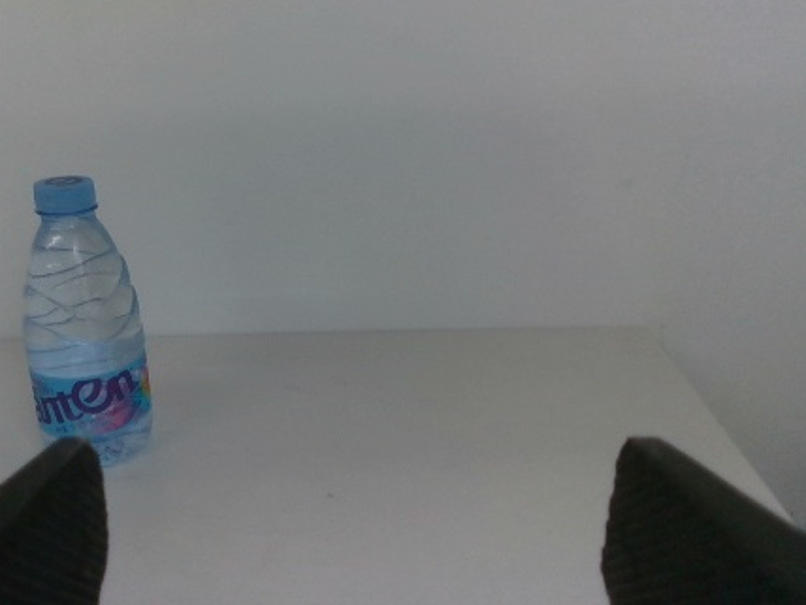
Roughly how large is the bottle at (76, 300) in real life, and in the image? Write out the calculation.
Actual span: about 16.5 cm
Opposite edges: (55, 177), (106, 465)
Span in the image = sqrt((106 - 55)^2 + (465 - 177)^2) = 292 px
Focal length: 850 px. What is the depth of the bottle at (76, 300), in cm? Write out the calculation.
Depth = focal length * actual span / span in the image = 850 * 16.5 / 292 = 48.0 cm
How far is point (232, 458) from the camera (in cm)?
49.3
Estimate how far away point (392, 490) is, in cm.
45.7
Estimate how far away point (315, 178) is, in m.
0.623
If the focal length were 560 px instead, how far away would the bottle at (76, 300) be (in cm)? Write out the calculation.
Depth = focal length * actual span / span in the image = 560 * 16.5 / 292 = 31.6 cm
